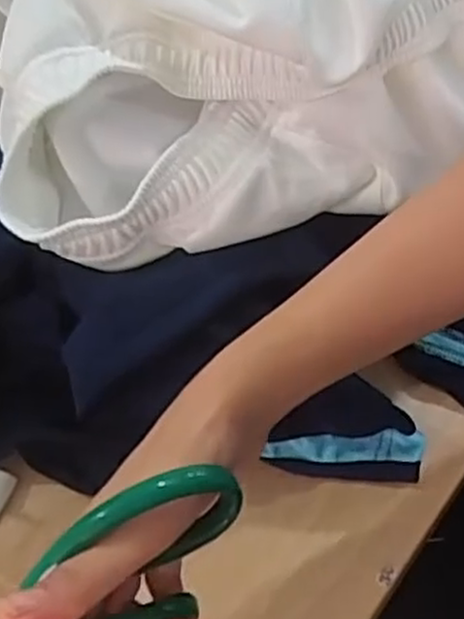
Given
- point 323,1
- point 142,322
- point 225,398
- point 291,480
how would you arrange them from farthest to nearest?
point 291,480 → point 142,322 → point 323,1 → point 225,398

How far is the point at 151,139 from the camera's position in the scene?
0.41 metres

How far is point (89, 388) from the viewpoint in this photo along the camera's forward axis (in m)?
0.38

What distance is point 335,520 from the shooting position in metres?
0.42

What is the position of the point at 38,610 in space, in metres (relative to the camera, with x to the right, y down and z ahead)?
(-0.061, 0.095, 0.257)

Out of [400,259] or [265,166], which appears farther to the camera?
[265,166]

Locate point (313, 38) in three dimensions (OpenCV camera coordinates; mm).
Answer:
(41, -139, 351)

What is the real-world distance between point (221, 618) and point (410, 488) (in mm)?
120

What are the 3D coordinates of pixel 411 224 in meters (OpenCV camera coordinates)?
(0.079, -0.038, 0.309)

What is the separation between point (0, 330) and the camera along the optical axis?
1.449 ft

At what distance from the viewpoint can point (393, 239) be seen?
1.018ft

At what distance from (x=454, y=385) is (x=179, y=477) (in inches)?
8.39

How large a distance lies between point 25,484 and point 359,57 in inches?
12.31

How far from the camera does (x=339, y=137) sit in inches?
16.15

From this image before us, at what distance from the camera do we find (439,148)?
15.99 inches

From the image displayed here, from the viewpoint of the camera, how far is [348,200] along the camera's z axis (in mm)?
415

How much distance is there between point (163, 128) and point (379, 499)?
0.24m

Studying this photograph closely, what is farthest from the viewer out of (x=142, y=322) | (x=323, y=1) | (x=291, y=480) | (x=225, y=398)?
(x=291, y=480)

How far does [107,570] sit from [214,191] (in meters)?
0.20

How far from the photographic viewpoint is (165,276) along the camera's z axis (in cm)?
40.4
